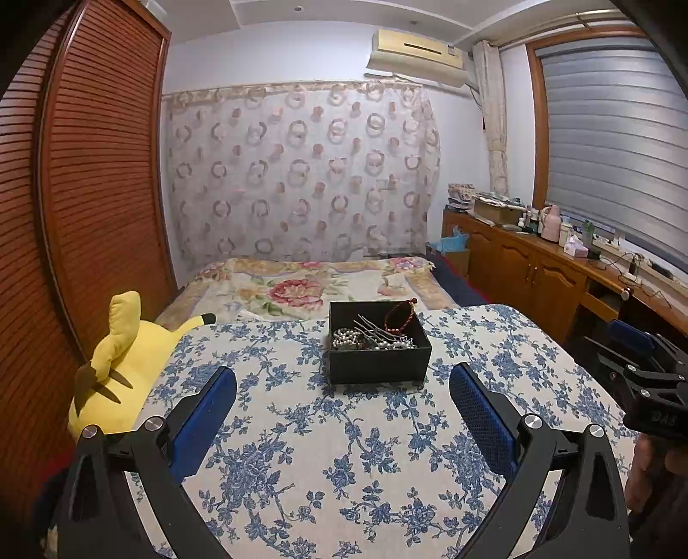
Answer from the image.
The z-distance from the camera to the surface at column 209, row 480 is 19.0 cm.
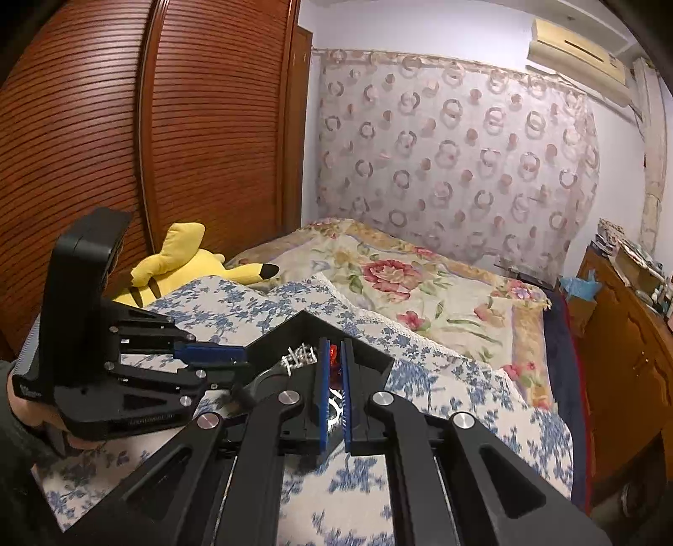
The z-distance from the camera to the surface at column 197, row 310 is 38.5 cm.
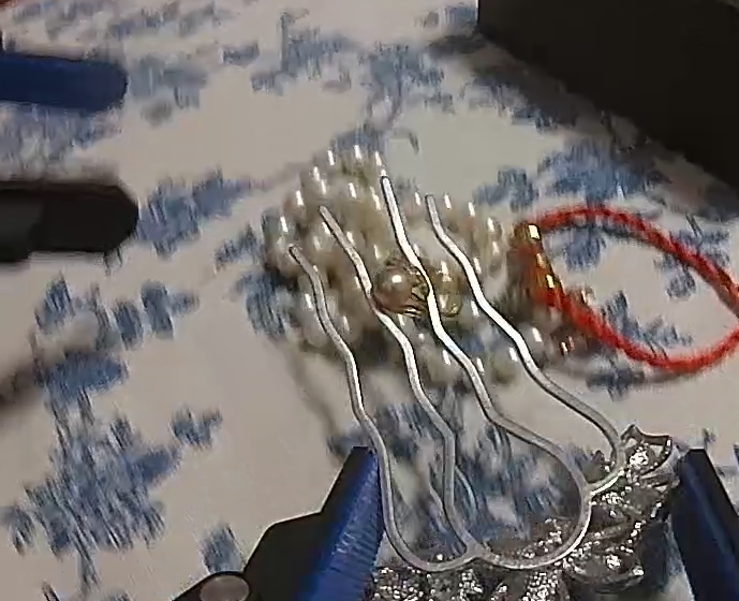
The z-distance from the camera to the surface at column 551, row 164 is 19.0 cm.
